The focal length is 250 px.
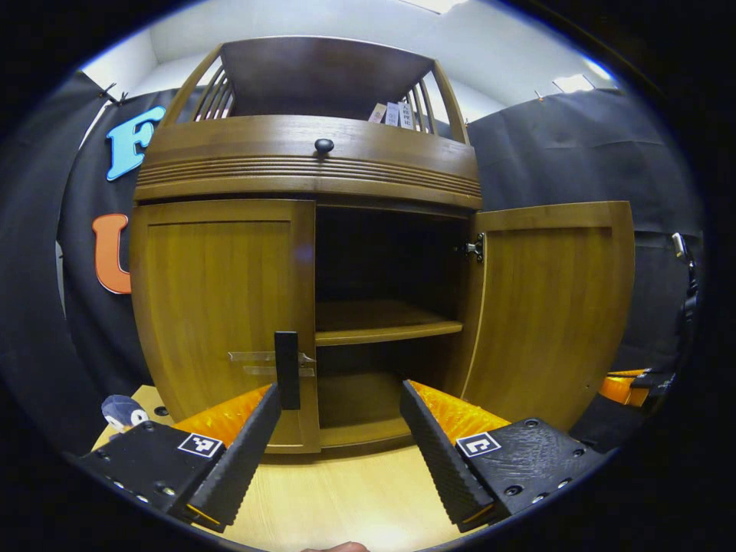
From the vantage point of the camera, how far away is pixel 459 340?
1.323ft

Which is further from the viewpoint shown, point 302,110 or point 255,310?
point 302,110

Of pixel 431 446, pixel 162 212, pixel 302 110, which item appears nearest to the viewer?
pixel 431 446

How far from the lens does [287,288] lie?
0.994 feet

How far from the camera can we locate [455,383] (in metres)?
0.407

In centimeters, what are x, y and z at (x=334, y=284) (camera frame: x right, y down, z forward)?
(-8.6, 2.4, 63.0)

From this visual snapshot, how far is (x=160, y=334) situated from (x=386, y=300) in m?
0.468

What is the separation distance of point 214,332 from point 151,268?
0.434 ft

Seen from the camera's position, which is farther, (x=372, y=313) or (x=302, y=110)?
(x=302, y=110)

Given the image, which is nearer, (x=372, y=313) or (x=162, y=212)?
(x=162, y=212)

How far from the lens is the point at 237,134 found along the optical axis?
243mm

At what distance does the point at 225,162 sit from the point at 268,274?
0.180 m

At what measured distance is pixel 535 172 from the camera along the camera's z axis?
2.376 feet

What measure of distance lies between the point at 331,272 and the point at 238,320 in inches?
13.97

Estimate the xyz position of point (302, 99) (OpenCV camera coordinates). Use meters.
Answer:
(-0.189, -0.638, 0.562)

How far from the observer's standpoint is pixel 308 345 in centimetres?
32.2

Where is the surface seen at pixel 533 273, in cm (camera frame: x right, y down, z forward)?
(21.1, -0.5, 26.0)

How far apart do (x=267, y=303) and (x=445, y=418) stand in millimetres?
264

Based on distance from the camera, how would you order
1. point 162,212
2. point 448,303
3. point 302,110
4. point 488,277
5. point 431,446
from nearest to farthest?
point 431,446 → point 162,212 → point 488,277 → point 448,303 → point 302,110

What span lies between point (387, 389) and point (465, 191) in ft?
1.819

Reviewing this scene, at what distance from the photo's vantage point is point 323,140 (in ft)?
0.891

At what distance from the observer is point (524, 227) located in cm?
26.7

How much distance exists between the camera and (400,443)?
17.10 inches
